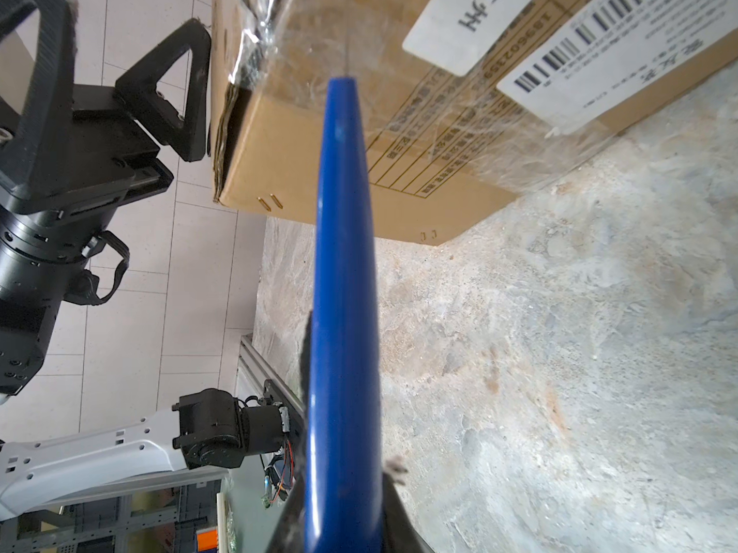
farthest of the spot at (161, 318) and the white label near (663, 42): the spot at (161, 318)
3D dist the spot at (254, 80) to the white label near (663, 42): 14.9 cm
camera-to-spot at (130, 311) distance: 64.2 cm
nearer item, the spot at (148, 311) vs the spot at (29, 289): the spot at (29, 289)
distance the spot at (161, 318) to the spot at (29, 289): 49.8 cm
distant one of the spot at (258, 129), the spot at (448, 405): the spot at (448, 405)
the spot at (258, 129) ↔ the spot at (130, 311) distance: 66.4 cm
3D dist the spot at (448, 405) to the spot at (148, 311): 63.9 cm
